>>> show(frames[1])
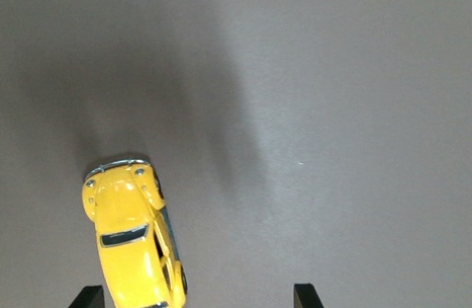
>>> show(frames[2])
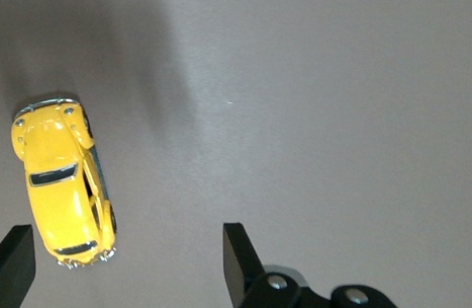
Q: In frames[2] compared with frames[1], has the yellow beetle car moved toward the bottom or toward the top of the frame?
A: toward the top
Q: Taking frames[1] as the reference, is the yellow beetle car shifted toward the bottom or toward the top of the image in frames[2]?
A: toward the top
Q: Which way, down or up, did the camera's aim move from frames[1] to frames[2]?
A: down
